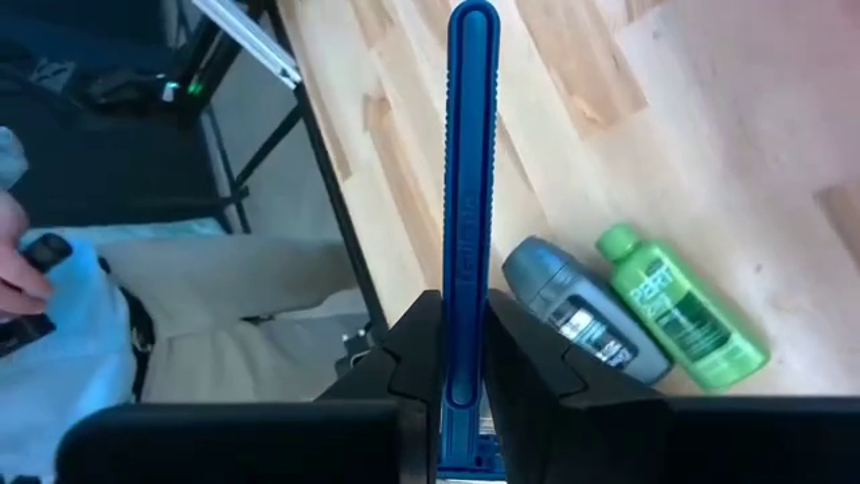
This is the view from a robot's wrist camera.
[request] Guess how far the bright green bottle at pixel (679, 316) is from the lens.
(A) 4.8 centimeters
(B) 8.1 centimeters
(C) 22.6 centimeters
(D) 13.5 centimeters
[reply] C
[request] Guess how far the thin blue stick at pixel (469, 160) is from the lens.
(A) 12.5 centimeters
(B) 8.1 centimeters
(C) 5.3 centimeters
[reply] B
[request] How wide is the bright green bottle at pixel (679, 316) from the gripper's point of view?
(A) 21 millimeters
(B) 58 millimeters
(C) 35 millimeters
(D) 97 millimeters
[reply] C
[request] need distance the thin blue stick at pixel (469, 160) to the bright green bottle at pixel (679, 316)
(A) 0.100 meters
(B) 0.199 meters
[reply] B
